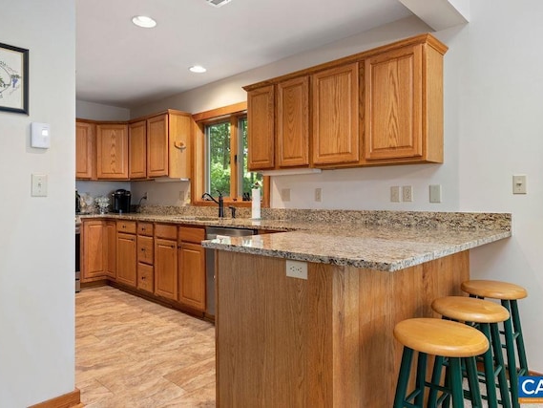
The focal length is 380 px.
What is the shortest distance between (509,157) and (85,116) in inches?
201

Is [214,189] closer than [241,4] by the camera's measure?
No

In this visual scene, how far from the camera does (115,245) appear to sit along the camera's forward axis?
4741 millimetres

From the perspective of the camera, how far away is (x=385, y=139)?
101 inches

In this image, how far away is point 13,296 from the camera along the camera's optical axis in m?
1.85

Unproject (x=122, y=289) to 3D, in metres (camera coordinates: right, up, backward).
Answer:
(-1.82, -1.05, -4.71)

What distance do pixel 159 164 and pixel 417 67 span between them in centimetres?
324

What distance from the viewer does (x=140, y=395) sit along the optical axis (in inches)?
85.7

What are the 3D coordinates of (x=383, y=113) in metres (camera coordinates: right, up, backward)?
(0.76, 0.62, -2.57)

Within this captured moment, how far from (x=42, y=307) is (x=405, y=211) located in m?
2.34

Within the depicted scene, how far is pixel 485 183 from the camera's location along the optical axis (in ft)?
7.97

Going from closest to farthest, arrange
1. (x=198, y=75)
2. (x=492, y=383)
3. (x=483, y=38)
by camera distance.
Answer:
(x=492, y=383)
(x=483, y=38)
(x=198, y=75)

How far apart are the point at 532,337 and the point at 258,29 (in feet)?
9.29

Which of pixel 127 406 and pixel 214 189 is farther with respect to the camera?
pixel 214 189

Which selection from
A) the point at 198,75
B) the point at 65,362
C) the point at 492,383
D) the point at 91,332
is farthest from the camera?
the point at 198,75

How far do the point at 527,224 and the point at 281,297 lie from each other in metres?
1.67

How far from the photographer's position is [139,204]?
220 inches

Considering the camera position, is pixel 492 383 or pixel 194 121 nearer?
pixel 492 383

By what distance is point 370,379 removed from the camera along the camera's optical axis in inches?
62.7

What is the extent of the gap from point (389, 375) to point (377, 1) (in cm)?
230

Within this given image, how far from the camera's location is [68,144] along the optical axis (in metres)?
2.03

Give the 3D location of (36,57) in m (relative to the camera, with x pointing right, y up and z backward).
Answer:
(-1.16, 0.72, -1.91)

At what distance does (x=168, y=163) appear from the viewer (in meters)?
4.53
